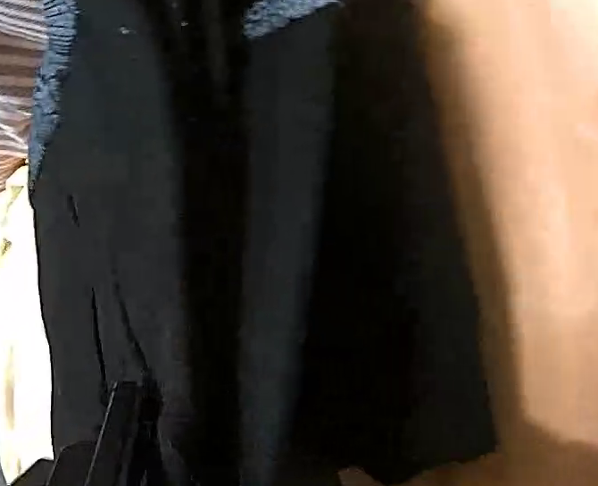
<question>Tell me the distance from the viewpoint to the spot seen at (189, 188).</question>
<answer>10.6cm</answer>
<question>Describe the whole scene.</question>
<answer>Dark, softly folded fabric fills most of the view, with some textured blue-grey material along the top and upper left. A black gripper reaches in at the lower left, where creases run through the cloth. A plain tan surface is on the right, and there are striped and bright pale yellow areas at the left edge.</answer>
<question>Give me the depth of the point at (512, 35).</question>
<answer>11.6cm</answer>
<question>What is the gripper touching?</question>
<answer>Dark fabric, it seems</answer>
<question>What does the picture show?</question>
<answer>A close view of a large piece of dark cloth, with a black gripper at its lower left.</answer>
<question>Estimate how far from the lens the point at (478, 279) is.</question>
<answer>12.8cm</answer>
